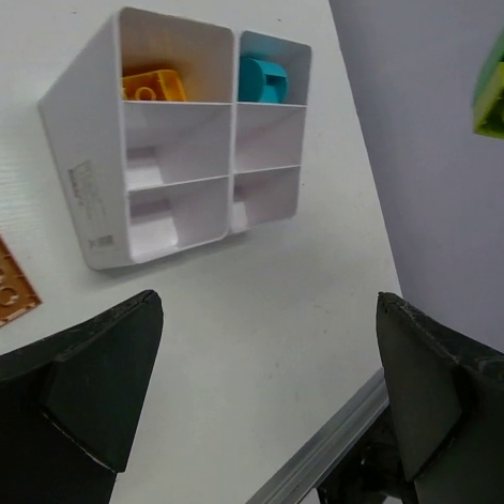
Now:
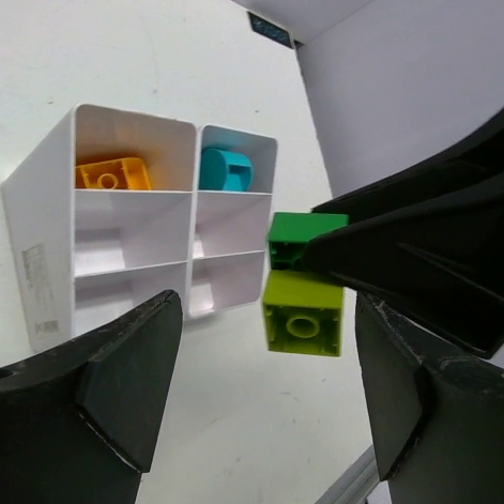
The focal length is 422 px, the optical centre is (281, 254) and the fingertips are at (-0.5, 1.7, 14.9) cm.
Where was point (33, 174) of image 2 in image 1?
[75, 89]
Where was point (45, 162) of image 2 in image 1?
[86, 74]
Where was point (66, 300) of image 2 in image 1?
[121, 214]
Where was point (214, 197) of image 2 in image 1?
[252, 109]
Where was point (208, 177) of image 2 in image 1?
[244, 88]
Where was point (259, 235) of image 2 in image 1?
[294, 150]
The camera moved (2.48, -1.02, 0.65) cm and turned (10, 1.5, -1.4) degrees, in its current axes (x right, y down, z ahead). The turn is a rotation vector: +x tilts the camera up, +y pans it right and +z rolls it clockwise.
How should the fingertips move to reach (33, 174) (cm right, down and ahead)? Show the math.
Same point in image 1: (75, 89)
Lens distortion: small
With the camera's turn undone = (75, 89) rotated by (-10, -1.5, 1.4) degrees = (75, 163)
Parallax in x = 75 - 33 = 42 px
Pixels from centre = 75 - 281 = -206 px
Depth = (focal length * move right - pixels from centre * move ahead) / parallax = (422 * 2.48 - (-206) * 0.65) / 42 = (1046.56 - (-133.9)) / 42 = 1180.46 / 42 = 28.1 cm
Right of the camera: about -16.8 cm
Down from the camera: about -5.4 cm
From the fingertips = (right, down, depth) - fingertips = (-16.8, -5.4, 28.1) - (-0.5, 1.7, 14.9) = (-16.3, -7.1, 13.2) cm
Between the fingers? no
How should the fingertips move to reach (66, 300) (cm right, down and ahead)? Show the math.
Same point in image 1: (121, 214)
Lens distortion: small
With the camera's turn undone = (121, 214) rotated by (-10, -1.5, 1.4) degrees = (109, 284)
Parallax in x = 109 - 66 = 43 px
Pixels from centre = 109 - 281 = -172 px
Depth = (focal length * move right - pixels from centre * move ahead) / parallax = (422 * 2.48 - (-172) * 0.65) / 43 = (1046.56 - (-111.8)) / 43 = 1158.36 / 43 = 26.9 cm
Right of the camera: about -13.8 cm
Down from the camera: about 3.0 cm
From the fingertips = (right, down, depth) - fingertips = (-13.8, 3.0, 26.9) - (-0.5, 1.7, 14.9) = (-13.3, 1.3, 12.0) cm
Between the fingers? no
